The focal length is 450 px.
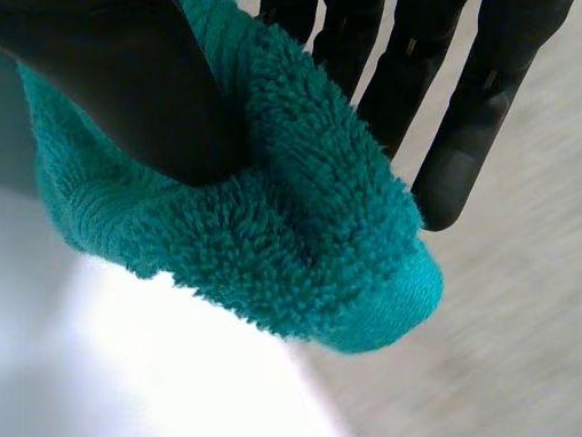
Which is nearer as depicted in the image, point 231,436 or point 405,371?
point 231,436

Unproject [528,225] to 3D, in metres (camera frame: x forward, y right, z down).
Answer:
(0.510, 0.271, 0.009)

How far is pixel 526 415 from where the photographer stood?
19.18 inches

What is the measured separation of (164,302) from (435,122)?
0.381 metres

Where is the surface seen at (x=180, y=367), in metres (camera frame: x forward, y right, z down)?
(0.423, -0.104, 0.140)

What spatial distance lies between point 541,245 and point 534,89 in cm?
18.5

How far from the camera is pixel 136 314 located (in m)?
0.408

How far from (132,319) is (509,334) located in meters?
0.401

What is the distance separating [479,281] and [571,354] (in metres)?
0.118

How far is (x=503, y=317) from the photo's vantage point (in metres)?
0.505

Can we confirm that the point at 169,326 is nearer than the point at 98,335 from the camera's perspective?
No

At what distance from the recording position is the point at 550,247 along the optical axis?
1.642 feet

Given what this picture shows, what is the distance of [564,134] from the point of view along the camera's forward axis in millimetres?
512

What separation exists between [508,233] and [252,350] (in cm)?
34.0

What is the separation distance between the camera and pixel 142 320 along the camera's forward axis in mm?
410

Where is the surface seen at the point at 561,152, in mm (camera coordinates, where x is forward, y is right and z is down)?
(510, 310, -75)

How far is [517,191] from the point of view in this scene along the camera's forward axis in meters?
0.518

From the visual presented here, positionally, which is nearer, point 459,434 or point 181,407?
point 181,407

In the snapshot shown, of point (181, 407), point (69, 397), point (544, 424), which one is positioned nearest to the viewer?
point (69, 397)

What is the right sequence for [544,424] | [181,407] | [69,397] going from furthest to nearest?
[544,424] > [181,407] > [69,397]

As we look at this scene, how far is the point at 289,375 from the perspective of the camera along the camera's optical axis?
1.856 feet

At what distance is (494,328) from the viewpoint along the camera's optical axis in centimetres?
50.7

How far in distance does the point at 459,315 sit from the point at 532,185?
0.171m
